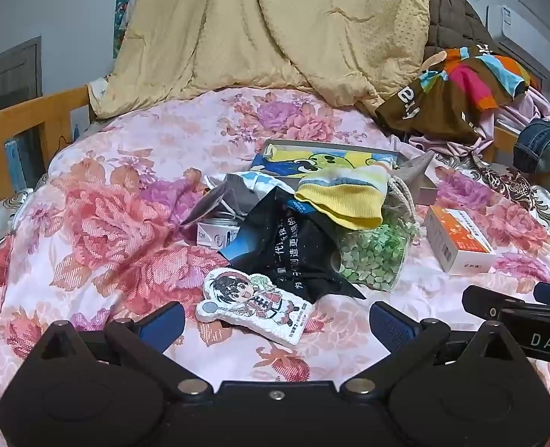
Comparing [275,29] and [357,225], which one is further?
[275,29]

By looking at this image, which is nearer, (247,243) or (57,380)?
(57,380)

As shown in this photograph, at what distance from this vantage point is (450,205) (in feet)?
1.579

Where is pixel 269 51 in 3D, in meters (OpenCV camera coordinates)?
(-0.020, -0.605, 0.878)

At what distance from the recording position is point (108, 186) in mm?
312

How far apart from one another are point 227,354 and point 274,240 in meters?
0.127

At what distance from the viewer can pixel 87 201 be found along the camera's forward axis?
0.884 ft

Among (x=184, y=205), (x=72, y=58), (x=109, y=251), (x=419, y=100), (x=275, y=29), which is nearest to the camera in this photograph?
(x=109, y=251)

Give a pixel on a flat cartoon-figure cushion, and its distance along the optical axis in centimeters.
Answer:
[253,308], 23.3 centimeters

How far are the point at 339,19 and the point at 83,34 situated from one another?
3.980 feet

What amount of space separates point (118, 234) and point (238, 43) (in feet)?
2.888

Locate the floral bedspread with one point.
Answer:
(94, 216)

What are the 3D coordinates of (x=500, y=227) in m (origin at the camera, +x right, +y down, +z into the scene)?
(0.393, 0.002, 0.387)

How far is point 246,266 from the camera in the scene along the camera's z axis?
0.905ft

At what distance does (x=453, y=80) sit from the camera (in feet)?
2.029

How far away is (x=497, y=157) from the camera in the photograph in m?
0.604

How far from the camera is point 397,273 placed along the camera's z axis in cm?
31.7

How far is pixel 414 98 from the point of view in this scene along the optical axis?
0.747 metres

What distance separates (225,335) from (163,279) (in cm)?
8.7
